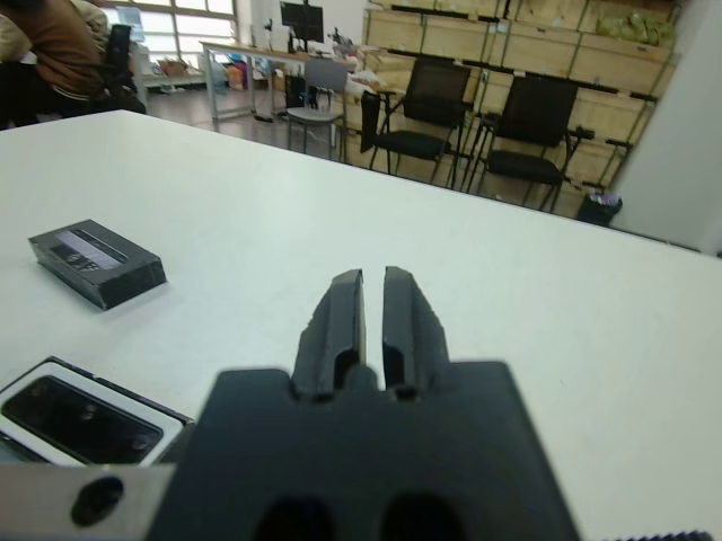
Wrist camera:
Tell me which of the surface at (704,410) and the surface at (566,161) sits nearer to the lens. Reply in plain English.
The surface at (704,410), I think.

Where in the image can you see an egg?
I don't see an egg.

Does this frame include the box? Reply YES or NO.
YES

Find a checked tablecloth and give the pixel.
I don't see any checked tablecloth in this image.

